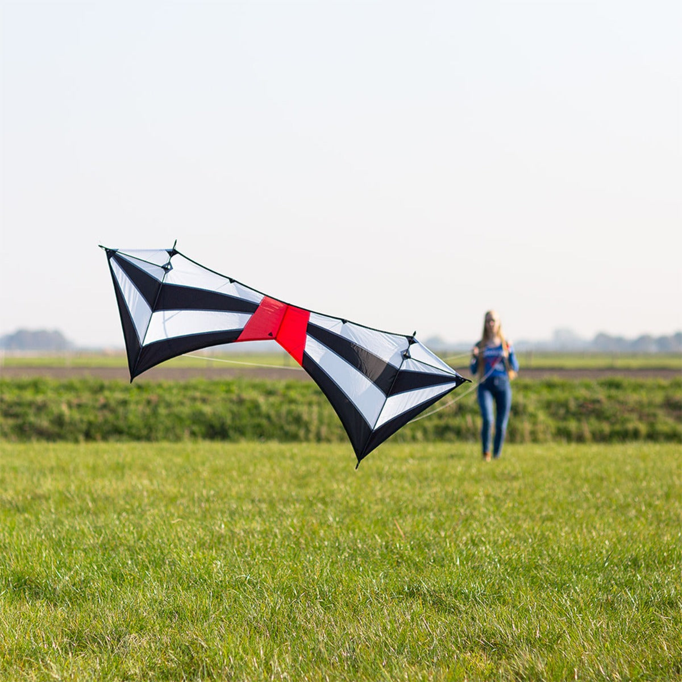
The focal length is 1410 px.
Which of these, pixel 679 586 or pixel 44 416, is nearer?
pixel 679 586

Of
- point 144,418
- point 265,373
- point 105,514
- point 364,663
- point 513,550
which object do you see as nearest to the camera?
point 364,663

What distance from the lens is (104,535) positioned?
13.4m

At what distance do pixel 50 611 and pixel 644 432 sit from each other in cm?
2883

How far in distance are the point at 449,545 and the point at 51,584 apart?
3.76 m

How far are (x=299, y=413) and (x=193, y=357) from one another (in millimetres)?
25576

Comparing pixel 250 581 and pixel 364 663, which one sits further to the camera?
pixel 250 581

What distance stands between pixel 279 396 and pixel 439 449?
13707 millimetres

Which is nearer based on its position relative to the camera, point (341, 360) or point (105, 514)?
point (341, 360)

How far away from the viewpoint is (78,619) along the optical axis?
9.21 m

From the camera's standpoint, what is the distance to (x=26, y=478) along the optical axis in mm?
20062

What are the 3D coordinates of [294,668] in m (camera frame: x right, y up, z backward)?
(-0.26, -1.83, -7.87)

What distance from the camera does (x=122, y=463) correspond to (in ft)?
74.7

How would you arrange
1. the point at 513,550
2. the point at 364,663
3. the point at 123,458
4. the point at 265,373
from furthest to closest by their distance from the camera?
the point at 265,373 > the point at 123,458 > the point at 513,550 > the point at 364,663

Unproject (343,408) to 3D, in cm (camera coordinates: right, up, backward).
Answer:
(2, -51, -1064)

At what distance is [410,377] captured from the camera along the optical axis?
35.6ft

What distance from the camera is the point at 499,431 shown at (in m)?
24.7

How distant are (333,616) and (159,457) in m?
15.6

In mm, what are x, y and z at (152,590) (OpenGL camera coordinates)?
(-1374, -1817, -10234)

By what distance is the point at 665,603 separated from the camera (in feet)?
33.1

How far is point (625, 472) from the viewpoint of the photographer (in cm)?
2200

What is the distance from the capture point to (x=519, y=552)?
40.5 feet

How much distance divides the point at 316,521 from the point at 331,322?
436 centimetres
